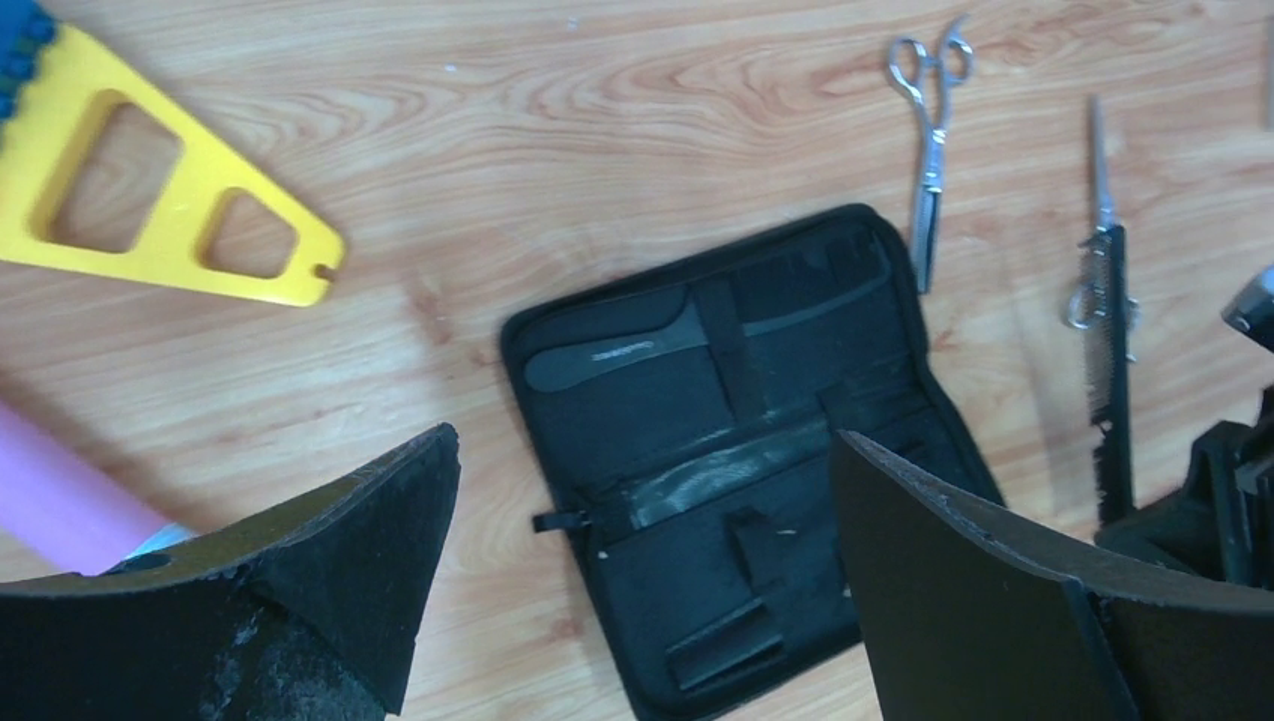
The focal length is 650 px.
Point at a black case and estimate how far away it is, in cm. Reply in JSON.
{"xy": [691, 371], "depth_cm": 33.1}
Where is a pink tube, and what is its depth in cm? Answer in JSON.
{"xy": [68, 511], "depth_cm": 24.5}
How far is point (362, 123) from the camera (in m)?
0.30
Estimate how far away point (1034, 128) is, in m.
0.39
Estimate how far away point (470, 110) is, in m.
0.31
